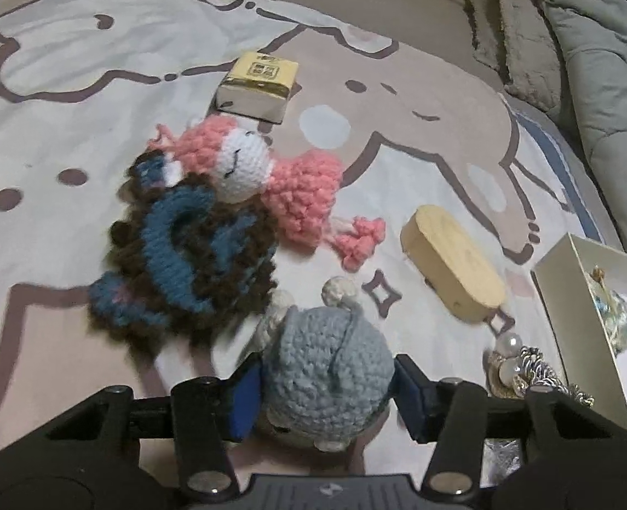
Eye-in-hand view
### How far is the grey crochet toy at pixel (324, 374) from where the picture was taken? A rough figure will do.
5in.

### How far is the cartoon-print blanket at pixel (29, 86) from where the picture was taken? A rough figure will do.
9in.

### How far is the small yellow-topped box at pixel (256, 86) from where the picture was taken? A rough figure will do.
12in.

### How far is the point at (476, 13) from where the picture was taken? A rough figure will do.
31in.

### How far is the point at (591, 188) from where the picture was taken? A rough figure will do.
21in.

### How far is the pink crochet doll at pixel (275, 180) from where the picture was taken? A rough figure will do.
9in.

